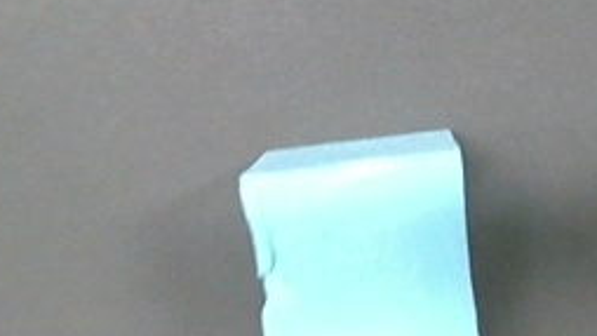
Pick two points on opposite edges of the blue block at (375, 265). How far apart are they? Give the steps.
Actual size: about 5.2 cm
Endpoints: (261, 278), (467, 255)
Apparent size = sqrt((467 - 261)^2 + (278 - 255)^2) = 207 px
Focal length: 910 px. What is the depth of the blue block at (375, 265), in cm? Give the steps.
Depth = focal length * actual size / apparent size = 910 * 5.2 / 207 = 22.9 cm
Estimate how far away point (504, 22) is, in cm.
27.8
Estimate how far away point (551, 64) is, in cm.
28.0
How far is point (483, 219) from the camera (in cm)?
28.9
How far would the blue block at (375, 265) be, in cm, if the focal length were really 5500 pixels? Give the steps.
Depth = focal length * actual size / apparent size = 5500 * 5.2 / 207 = 138.2 cm
